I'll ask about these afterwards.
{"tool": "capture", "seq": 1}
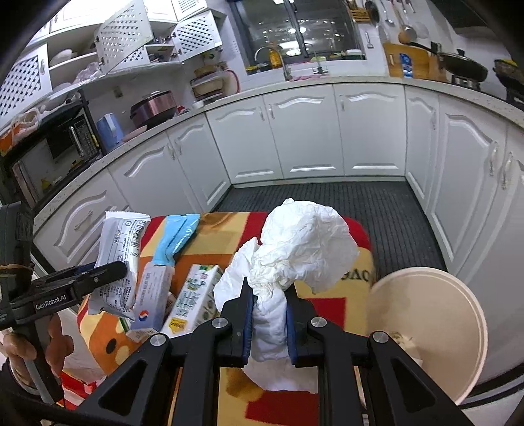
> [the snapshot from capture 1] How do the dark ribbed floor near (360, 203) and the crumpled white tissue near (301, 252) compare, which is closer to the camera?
The crumpled white tissue.
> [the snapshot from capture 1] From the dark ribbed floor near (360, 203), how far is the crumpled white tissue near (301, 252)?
120.5 centimeters.
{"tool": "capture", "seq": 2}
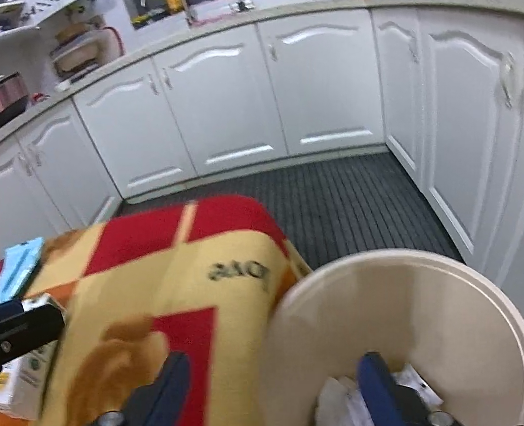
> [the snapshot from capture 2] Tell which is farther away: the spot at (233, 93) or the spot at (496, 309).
The spot at (233, 93).
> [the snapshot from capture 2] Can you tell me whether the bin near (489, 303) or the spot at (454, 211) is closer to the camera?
The bin near (489, 303).
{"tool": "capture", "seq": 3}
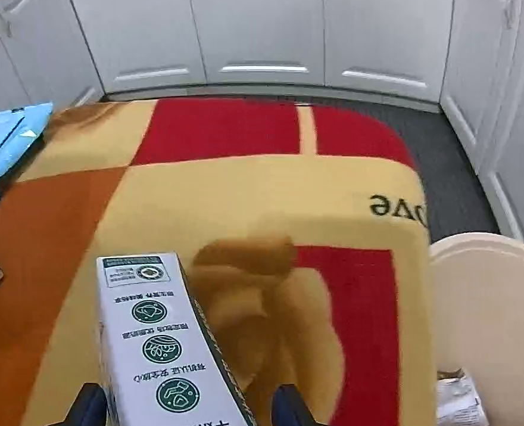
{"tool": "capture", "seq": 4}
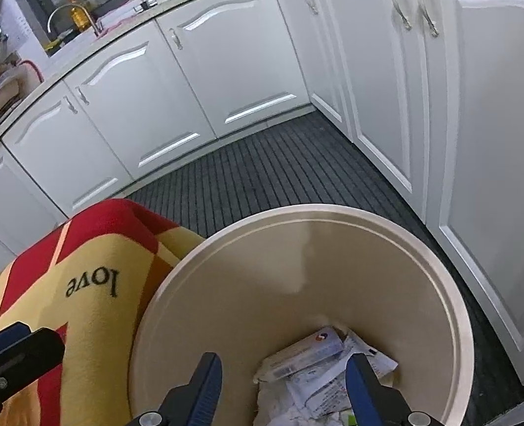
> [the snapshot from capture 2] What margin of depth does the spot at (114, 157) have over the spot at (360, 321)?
111.4 centimeters.
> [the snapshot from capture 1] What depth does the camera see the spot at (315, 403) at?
14.1 centimeters.
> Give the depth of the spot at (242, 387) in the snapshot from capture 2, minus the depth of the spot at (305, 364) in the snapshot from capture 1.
10.7 centimeters.
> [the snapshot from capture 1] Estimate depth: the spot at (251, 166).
150.2 centimeters.
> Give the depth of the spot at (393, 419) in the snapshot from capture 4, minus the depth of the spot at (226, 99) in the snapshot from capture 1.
-108.5 centimeters.
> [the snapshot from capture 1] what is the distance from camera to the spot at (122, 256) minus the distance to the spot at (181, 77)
-115.7 centimeters.
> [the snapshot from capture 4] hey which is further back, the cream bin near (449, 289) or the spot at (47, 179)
The spot at (47, 179).
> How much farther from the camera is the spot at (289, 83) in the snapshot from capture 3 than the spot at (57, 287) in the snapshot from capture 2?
108.3 centimeters.
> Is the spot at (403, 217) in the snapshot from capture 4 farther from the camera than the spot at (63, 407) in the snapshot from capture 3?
Yep.
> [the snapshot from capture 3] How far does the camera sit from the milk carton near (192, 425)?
7.8 centimeters.
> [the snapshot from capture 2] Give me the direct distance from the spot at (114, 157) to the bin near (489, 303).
161.1 centimeters.
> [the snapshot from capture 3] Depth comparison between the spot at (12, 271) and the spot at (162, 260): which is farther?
The spot at (12, 271).
